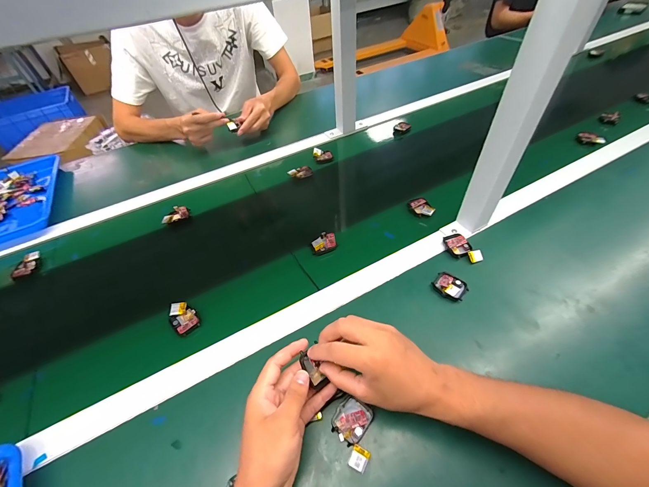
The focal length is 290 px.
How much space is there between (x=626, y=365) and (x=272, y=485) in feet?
1.436

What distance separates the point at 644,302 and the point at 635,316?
34 millimetres

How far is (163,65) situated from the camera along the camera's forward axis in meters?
0.795

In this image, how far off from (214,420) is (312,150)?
22.35 inches

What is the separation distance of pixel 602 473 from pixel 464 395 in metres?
0.125

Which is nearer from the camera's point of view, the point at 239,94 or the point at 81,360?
the point at 81,360

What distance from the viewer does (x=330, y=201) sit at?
1071 millimetres

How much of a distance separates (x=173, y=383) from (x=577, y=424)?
521 millimetres

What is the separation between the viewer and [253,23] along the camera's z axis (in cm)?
82.1

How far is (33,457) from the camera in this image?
334 millimetres

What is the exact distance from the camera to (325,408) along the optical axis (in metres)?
0.345

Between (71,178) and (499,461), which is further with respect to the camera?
(71,178)

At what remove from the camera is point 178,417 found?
356 mm

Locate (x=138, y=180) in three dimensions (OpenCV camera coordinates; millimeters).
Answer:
(-469, -161, 726)

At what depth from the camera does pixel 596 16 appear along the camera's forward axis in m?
0.872

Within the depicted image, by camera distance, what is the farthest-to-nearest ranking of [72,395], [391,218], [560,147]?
[560,147] > [391,218] > [72,395]

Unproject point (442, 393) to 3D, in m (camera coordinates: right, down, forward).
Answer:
(0.115, 0.146, 0.280)

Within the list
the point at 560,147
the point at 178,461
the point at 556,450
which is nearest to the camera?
the point at 556,450

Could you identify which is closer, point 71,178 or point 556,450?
point 556,450

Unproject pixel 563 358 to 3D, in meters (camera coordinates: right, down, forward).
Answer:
(0.308, 0.148, 0.369)

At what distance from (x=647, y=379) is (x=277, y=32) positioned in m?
1.078

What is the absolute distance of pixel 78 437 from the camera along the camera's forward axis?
36.7 centimetres

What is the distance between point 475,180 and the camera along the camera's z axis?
0.458 m
